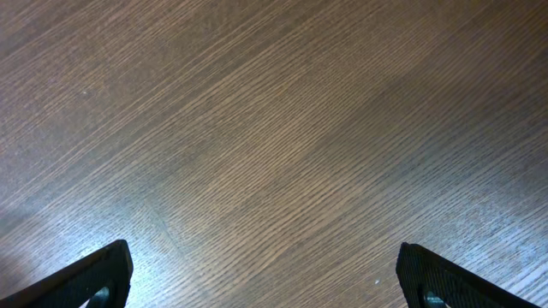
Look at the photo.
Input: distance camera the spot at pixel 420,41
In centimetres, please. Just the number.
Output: 21.8
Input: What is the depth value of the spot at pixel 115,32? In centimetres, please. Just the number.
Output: 23.3
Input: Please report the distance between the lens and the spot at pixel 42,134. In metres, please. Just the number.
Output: 0.232
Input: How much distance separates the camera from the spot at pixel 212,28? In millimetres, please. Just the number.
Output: 228
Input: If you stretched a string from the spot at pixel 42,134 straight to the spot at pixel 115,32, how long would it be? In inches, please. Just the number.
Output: 4.2
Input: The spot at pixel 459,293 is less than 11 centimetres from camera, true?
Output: Yes.
